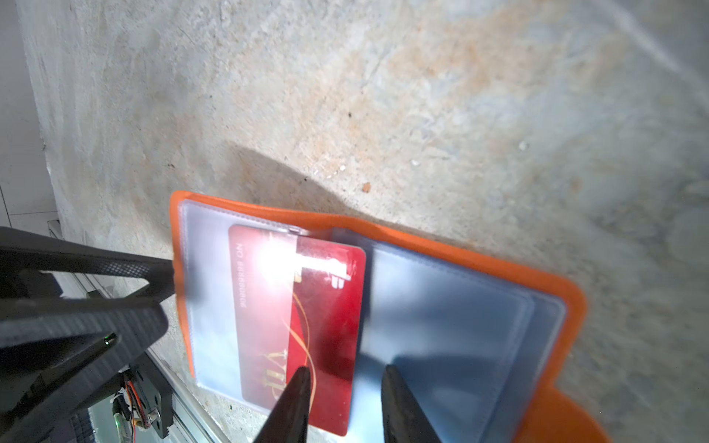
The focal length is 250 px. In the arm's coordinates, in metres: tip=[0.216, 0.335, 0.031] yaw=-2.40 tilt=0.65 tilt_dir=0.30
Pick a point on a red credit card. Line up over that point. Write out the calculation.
Red credit card: pixel (326, 307)
Where the gripper would land: (345, 374)
Error right in the image: about -0.005 m
Error up in the image: about 0.027 m
Image right, in the arm's axes = (cos(yaw), sin(yaw)) = (cos(-2.40), sin(-2.40)) = (-0.737, -0.675)
Image up, in the arm's axes = (-sin(yaw), cos(yaw)) = (0.675, -0.737)
Move = error right * image right + error up * image up = -0.005 * (-0.737, -0.675) + 0.027 * (0.675, -0.737) = (0.022, -0.017) m
New position = tip + move = (0.216, 0.335) + (0.022, -0.017) = (0.238, 0.318) m
Length of the move = sqrt(0.022^2 + (-0.017)^2) = 0.028 m
Lined up to begin with (within 0.02 m)? 0.028 >= 0.02, so no
